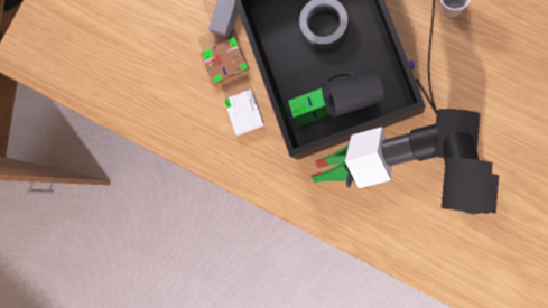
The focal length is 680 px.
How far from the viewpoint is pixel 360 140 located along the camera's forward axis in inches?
45.24

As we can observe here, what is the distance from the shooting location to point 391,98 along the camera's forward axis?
151.1 centimetres

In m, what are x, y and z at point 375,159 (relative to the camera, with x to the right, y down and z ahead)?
(0.166, 0.009, 1.103)

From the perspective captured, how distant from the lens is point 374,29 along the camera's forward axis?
5.013 feet

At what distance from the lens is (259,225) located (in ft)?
7.126

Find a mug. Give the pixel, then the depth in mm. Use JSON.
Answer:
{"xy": [351, 91], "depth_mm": 1382}

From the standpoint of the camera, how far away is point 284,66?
5.119 feet

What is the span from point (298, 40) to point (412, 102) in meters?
0.297

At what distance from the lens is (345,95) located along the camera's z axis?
1379 millimetres

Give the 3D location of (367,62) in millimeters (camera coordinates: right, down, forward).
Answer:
(211, -207, 1526)

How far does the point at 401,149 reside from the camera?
110.1cm

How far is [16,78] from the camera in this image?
66.07 inches
